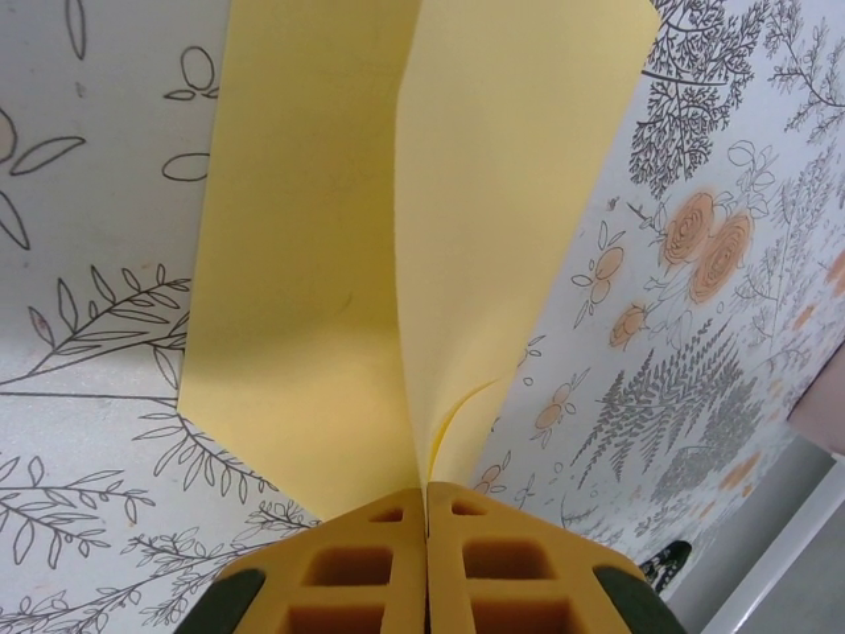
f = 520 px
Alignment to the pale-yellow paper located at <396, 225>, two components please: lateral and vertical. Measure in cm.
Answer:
The move is 0.6 centimetres to the left and 4.3 centimetres up.
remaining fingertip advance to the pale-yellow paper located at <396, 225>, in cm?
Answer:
Roughly 3.3 centimetres.
